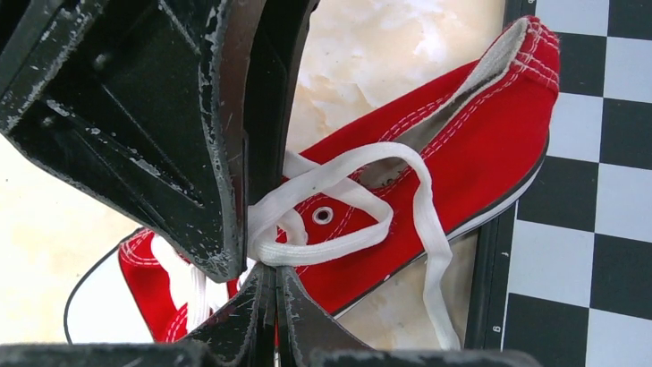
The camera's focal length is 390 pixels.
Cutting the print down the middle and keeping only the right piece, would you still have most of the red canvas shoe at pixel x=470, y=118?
yes
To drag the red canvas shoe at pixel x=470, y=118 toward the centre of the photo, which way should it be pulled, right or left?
left
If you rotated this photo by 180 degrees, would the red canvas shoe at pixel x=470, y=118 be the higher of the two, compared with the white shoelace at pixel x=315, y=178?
no
